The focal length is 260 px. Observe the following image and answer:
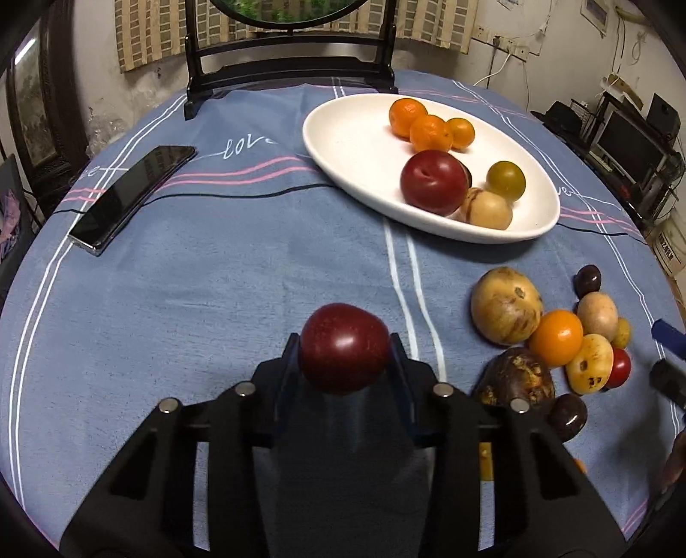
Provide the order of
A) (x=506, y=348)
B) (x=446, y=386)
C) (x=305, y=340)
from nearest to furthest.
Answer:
(x=446, y=386) < (x=305, y=340) < (x=506, y=348)

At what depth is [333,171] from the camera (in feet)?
0.528

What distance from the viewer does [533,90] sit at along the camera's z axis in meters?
0.832

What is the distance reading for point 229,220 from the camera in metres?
0.172

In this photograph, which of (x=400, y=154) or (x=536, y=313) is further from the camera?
(x=400, y=154)

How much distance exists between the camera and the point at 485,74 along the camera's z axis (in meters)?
0.820

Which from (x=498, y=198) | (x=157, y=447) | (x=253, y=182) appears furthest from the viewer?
(x=253, y=182)

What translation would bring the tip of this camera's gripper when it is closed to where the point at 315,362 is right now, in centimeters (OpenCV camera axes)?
(-1.0, 0.0, -3.4)

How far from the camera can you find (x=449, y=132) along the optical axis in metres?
0.211

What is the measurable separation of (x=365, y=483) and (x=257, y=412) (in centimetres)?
6.4

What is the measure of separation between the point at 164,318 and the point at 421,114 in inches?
10.99

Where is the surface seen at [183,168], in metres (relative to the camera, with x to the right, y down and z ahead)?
(-0.158, -0.103, 0.212)

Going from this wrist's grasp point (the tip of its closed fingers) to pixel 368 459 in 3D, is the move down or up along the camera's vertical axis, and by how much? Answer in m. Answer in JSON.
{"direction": "down", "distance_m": 0.048}

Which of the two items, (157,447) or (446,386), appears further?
(446,386)

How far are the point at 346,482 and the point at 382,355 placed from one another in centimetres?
6.1

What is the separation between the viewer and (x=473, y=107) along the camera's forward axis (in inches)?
14.80

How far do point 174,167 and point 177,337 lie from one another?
184 millimetres

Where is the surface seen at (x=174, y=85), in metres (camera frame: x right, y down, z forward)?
(-0.732, -0.811, 0.752)

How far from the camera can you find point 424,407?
71 millimetres

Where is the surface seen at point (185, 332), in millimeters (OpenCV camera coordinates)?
(-85, 33, 122)

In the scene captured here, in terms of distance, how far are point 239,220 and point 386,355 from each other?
134 millimetres

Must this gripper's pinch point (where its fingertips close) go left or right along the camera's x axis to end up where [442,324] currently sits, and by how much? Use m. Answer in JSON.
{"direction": "right", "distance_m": 0.056}

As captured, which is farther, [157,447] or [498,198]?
[498,198]

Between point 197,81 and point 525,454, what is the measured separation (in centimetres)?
54.5

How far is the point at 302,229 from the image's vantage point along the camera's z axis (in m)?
0.171

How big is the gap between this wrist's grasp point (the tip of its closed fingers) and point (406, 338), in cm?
3.3

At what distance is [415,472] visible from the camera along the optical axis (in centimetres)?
9.1
